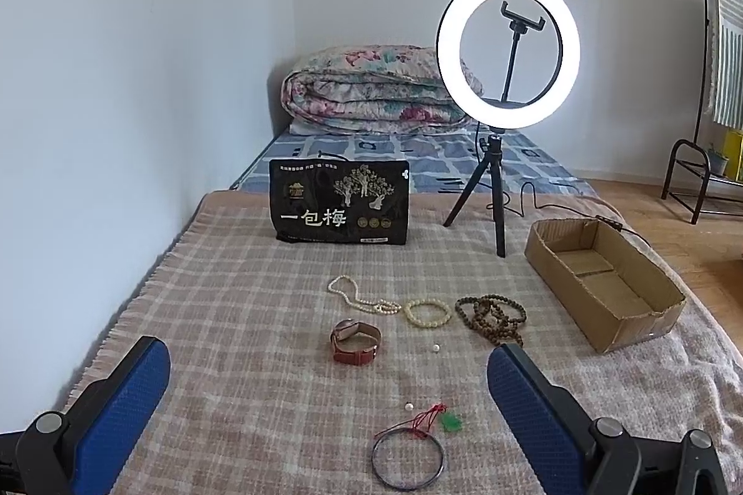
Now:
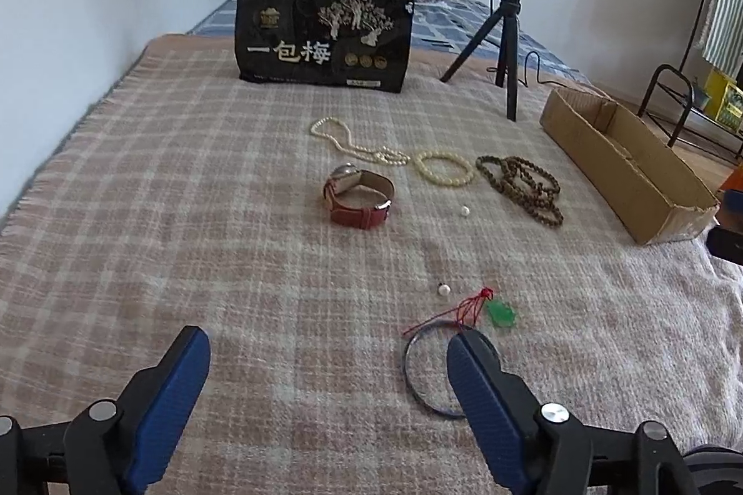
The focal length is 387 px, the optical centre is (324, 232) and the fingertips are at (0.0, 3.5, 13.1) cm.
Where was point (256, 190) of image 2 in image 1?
[284, 337]
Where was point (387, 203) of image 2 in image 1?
[374, 347]
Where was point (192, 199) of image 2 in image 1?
[239, 342]
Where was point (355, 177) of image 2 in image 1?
[353, 328]
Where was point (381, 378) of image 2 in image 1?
[355, 463]
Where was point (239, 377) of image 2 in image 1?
[263, 458]
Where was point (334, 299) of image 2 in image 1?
[330, 413]
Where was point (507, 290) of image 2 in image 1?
[460, 405]
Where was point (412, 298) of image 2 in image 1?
[385, 412]
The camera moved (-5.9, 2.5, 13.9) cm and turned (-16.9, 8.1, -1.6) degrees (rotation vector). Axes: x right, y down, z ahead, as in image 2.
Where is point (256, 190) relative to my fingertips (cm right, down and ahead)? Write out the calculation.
Match in image 1: (284, 337)
Lens distortion: too large to triangulate
Depth ≈ 33.5 cm
Right of the camera = (x − centre x) × depth ÷ focal length = (256 − 324) × 33.5 ÷ 387 = -5.9 cm
Down from the camera = (y − centre y) × depth ÷ focal length = (190 − 232) × 33.5 ÷ 387 = -3.6 cm
Offset = (right, down, depth) − fingertips = (-5.9, -3.6, 33.5) − (0.0, 3.5, 13.1) = (-5.9, -7.1, 20.4) cm
Between the fingers? no
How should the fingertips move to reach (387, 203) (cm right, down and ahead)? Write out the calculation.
Match in image 1: (374, 347)
Lens distortion: small
Without the rotation = (374, 347) rotated by (16.9, -8.1, 1.6) degrees = (316, 230)
Disparity in x = 316 − 387 = -71 px
Pixels from centre = 316 − 324 = -8 px
Depth = (focal length × move right − pixels from centre × move ahead) ÷ disparity = (387 × (-5.9) − (-8) × 13.9) ÷ (-71) = (-2283.3 − (-111.2)) ÷ (-71) = -2172.1 ÷ (-71) = 30.6 cm
Right of the camera ≈ 5.1 cm
Down from the camera ≈ -2.4 cm
Offset = (right, down, depth) − fingertips = (5.1, -2.4, 30.6) − (0.0, 3.5, 13.1) = (5.1, -5.9, 17.5) cm
Between the fingers? no
